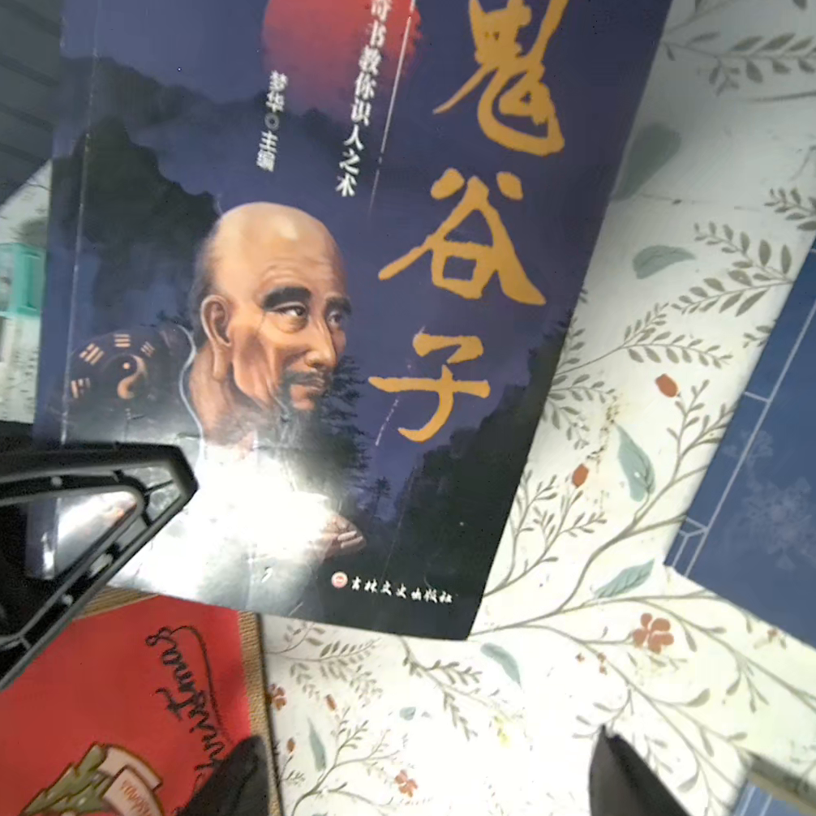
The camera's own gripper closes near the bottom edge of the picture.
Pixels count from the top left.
The forward distance from the fingertips along the tool axis to the dark orange-lettered book seen at (325, 321) is 96mm.
For a straight-on approach to the dark orange-lettered book seen at (325, 321), shift the end effector 34mm left and 51mm up.
